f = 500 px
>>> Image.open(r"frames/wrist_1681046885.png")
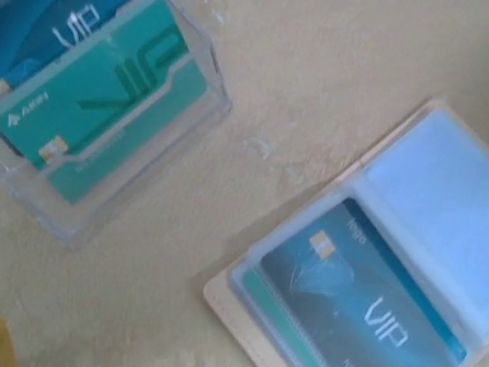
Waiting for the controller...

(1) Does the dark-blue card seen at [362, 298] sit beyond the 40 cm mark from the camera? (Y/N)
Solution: N
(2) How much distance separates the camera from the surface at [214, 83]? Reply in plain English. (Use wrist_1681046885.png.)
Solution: That's 23.1 cm.
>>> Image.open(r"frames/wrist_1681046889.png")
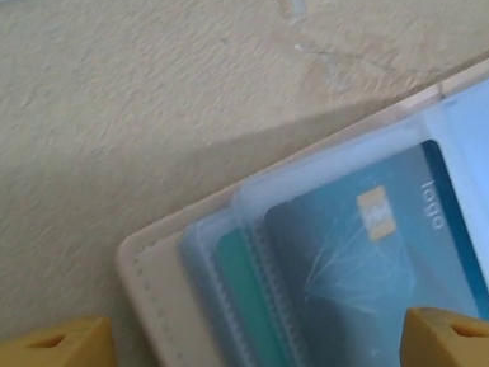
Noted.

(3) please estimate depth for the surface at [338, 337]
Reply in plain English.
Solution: Maybe 10.6 cm.
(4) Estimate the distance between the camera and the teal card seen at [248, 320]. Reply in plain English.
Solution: About 10.2 cm.
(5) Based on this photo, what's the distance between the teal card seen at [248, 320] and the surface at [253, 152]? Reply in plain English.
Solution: Approximately 3.8 cm.
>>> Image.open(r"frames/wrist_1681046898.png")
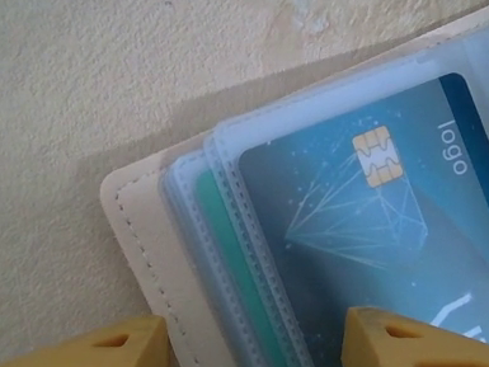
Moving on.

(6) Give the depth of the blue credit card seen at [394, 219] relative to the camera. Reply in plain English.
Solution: I'd estimate 10.0 cm.
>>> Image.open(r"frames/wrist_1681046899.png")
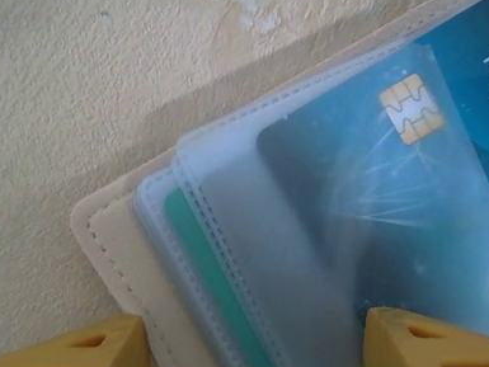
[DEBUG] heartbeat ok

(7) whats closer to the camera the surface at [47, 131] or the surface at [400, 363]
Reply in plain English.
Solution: The nearer one is the surface at [400, 363].
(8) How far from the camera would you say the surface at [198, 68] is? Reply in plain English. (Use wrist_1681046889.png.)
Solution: 11.3 cm, roughly.
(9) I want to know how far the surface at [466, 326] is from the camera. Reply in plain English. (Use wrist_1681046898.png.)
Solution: Somewhere near 10.3 cm.
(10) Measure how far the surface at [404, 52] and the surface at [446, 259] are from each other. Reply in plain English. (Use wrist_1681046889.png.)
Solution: Roughly 5.9 cm.
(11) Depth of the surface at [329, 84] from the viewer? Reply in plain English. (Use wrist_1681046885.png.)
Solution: Somewhere near 26.3 cm.
